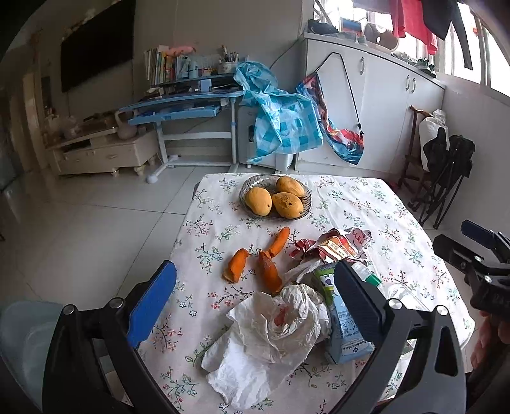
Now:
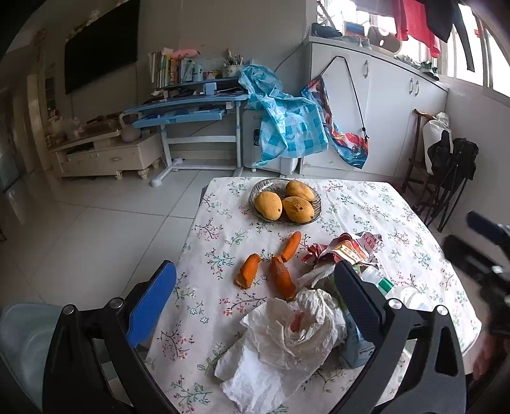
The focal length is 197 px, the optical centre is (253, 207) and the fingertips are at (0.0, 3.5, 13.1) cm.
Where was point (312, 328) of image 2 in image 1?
[295, 322]
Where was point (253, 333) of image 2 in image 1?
[238, 327]
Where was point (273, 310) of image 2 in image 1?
[259, 304]
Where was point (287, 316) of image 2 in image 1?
[272, 310]
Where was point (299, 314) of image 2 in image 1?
[284, 308]
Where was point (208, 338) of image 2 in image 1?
[196, 331]
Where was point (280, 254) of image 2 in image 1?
[268, 249]
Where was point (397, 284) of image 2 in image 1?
[387, 281]
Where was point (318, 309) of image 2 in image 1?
[301, 303]
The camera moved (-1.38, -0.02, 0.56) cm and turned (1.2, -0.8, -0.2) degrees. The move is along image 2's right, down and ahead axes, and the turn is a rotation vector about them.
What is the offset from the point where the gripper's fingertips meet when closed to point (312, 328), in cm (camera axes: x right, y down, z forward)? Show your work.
In image 1: (295, 322)
Lens distortion: too large to triangulate
Estimated depth ≈ 15.8 cm
Right of the camera ≈ 5.7 cm
Down from the camera ≈ 11.8 cm
Offset = (right, down, depth) - fingertips = (5.7, 11.8, 15.8) - (0.0, 3.5, 13.1) = (5.7, 8.3, 2.7) cm
Between the fingers? no
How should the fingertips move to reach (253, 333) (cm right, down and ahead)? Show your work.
In image 1: (238, 327)
Lens distortion: too large to triangulate
Estimated depth ≈ 18.7 cm
Right of the camera ≈ 0.0 cm
Down from the camera ≈ 14.2 cm
Offset = (right, down, depth) - fingertips = (0.0, 14.2, 18.7) - (0.0, 3.5, 13.1) = (0.0, 10.7, 5.6) cm
Between the fingers? no
